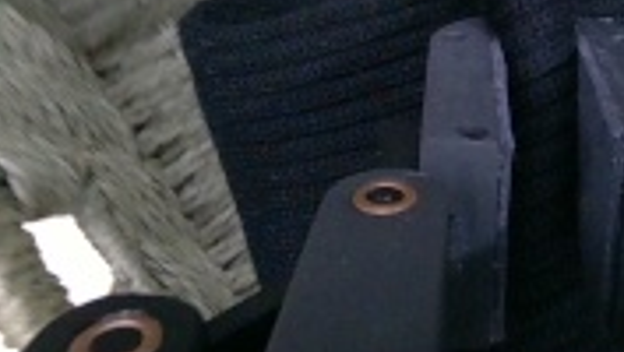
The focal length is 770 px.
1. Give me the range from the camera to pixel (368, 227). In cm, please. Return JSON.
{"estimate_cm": 7.4}
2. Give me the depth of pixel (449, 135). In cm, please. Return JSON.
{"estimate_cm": 8.4}
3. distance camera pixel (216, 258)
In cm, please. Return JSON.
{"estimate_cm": 24.7}
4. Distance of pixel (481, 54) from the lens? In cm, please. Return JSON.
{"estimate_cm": 10.4}
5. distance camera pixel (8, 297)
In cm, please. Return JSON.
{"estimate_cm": 13.9}
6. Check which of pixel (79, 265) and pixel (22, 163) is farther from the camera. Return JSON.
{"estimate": "pixel (79, 265)"}
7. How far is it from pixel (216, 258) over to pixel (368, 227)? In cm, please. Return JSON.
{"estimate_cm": 17.7}
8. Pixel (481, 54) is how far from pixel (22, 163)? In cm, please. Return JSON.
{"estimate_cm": 10.1}
